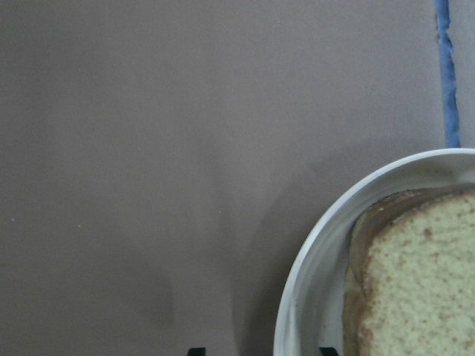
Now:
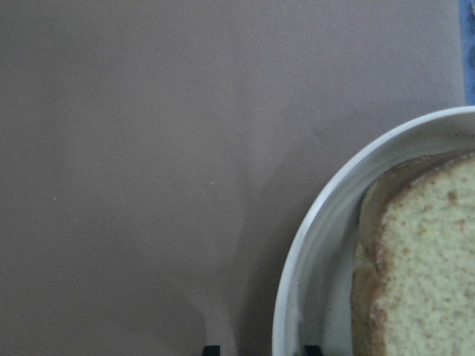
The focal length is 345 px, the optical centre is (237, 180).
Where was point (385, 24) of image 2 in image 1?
[374, 71]
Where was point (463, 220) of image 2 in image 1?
[437, 253]
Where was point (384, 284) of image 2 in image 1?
[370, 307]
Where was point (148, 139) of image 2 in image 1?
[163, 172]
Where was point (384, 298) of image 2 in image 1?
[370, 319]
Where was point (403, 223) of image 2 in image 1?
[386, 255]
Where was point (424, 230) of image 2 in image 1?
[404, 261]
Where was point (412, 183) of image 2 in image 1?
[394, 221]
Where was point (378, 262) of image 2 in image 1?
[365, 288]
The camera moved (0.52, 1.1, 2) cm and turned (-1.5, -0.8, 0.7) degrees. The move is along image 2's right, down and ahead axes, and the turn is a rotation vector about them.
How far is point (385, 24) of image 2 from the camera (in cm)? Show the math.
In image 1: (374, 71)
Lens distortion: small
With the camera's turn undone = (374, 71) rotated by (1.5, 0.8, -0.7) degrees = (379, 59)
Disparity in y = 59 - 24 = 35 px
Pixels from centre = 59 - 180 = -121 px
Depth = (focal length · move down - pixels from centre · move ahead) / disparity = (345 · 1.1 - (-121) · 2) / 35 = (379.5 - (-242)) / 35 = 621.5 / 35 = 17.8 cm
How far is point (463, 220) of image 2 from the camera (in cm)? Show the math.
In image 1: (437, 253)
Lens distortion: small
With the camera's turn undone = (437, 253) rotated by (1.5, 0.8, -0.7) degrees = (443, 242)
Disparity in y = 242 - 220 = 22 px
Pixels from centre = 242 - 180 = 62 px
Depth = (focal length · move down - pixels from centre · move ahead) / disparity = (345 · 1.1 - 62 · 2) / 22 = (379.5 - 124) / 22 = 255.5 / 22 = 11.6 cm
